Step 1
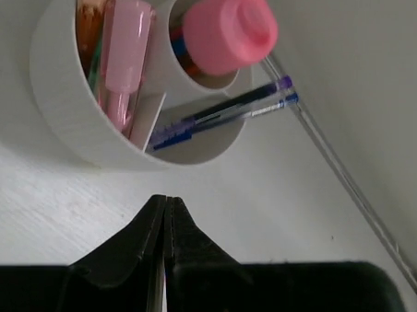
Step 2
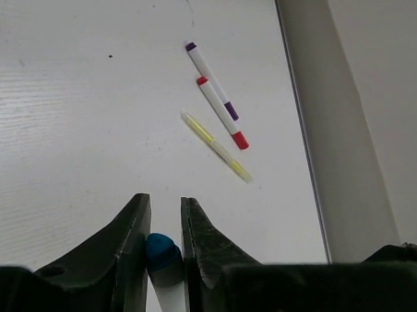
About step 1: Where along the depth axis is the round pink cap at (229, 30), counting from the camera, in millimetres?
185 millimeters
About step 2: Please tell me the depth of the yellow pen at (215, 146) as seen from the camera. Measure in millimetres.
470 millimeters
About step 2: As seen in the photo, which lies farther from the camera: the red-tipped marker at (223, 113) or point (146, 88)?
The red-tipped marker at (223, 113)
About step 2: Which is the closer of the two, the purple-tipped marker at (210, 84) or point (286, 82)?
The purple-tipped marker at (210, 84)
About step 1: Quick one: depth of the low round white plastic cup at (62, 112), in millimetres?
217 millimeters
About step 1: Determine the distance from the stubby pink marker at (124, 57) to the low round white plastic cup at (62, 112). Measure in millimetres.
58 millimeters
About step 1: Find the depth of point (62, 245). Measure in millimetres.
259 millimeters
